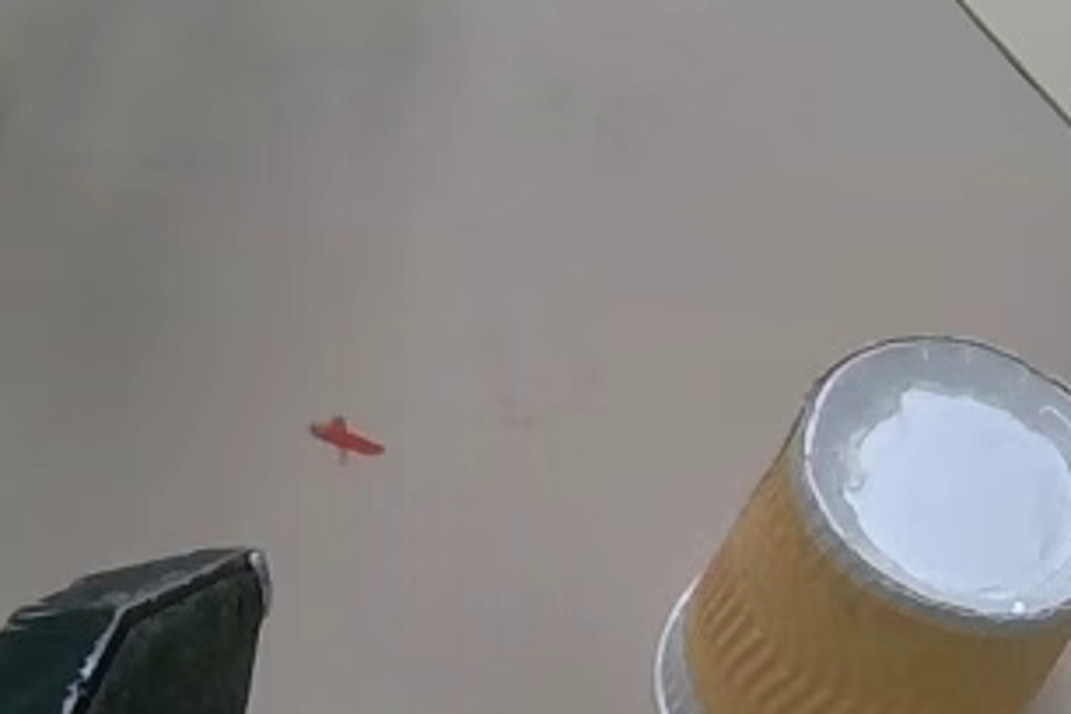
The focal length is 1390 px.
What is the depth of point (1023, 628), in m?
0.21
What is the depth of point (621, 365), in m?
0.32
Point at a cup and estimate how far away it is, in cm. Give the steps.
Position in the image: (883, 610)
Edge pixels: (741, 514), (1038, 686)
Apparent size = sqrt((1038 - 741)^2 + (686 - 514)^2) = 343 px
Physical size ≈ 5.6 cm
Distance = focal length * physical size / apparent size = 1390 * 5.6 / 343 = 22.7 cm
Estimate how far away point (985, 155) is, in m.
0.37
